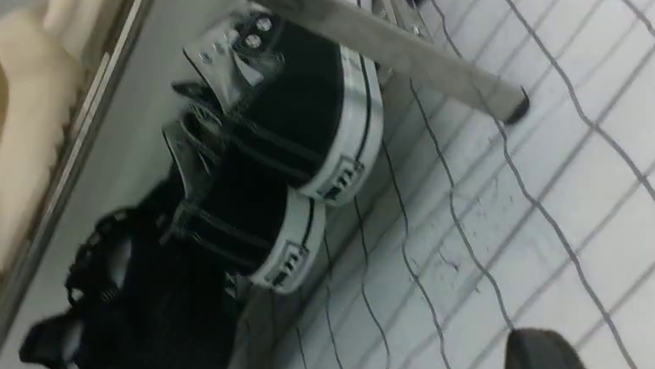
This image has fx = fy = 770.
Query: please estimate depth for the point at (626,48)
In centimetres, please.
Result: 37.5 cm
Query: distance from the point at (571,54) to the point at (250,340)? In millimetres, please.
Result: 405 mm
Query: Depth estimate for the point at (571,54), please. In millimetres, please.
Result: 414 mm
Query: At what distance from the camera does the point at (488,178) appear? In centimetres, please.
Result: 44.3 cm
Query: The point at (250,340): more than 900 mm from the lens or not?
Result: No
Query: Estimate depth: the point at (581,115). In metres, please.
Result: 0.388 m
